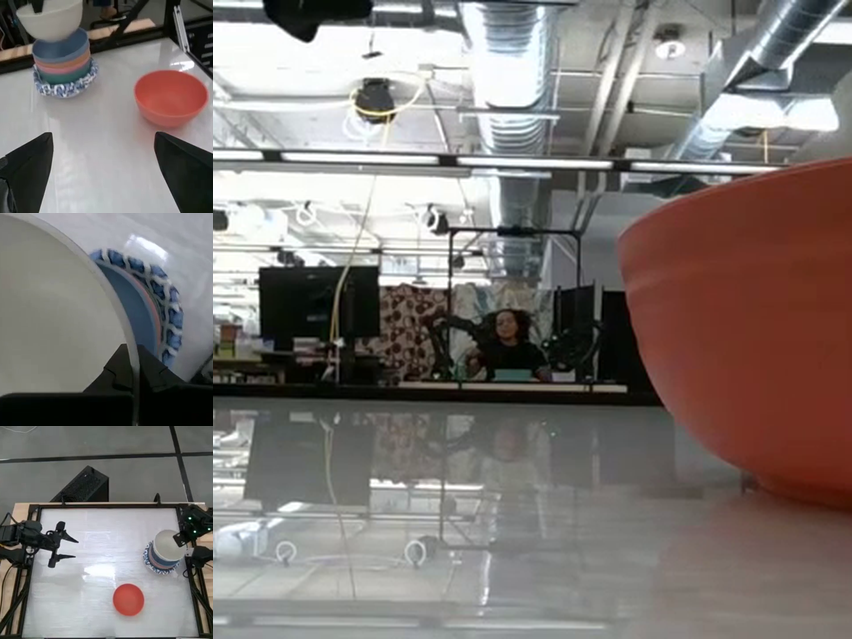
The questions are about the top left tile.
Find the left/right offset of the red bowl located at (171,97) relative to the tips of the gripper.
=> right by 0.201m
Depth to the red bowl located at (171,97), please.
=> 0.476m
